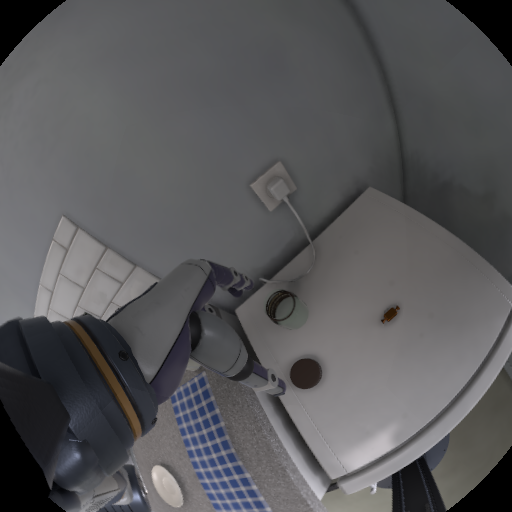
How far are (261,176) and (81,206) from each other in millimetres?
362

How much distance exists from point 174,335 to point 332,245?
18.02 inches

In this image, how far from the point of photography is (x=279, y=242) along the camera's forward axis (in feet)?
1.645

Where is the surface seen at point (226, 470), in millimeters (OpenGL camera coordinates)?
(-64, -464, -223)

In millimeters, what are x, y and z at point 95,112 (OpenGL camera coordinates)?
(-260, 232, -168)

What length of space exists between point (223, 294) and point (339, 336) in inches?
12.74

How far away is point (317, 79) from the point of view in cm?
27.5

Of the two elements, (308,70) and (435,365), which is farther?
(308,70)

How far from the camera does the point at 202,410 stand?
342 millimetres

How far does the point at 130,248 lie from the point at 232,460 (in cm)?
50.2

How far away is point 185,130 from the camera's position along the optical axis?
26.2 centimetres

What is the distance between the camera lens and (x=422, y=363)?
217 millimetres

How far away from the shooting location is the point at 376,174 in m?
0.512

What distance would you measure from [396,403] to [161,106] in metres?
0.653

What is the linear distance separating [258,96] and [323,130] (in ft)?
0.576

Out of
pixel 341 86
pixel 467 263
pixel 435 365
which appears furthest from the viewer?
pixel 341 86

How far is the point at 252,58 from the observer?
0.215 m

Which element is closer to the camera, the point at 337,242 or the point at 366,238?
the point at 366,238

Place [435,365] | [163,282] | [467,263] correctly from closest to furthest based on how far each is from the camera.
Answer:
[163,282]
[435,365]
[467,263]

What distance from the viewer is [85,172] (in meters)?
0.216

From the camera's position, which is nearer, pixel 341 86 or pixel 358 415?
pixel 358 415

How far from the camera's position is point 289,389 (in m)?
0.337

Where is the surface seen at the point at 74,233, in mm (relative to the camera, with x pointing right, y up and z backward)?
(-354, 44, -254)
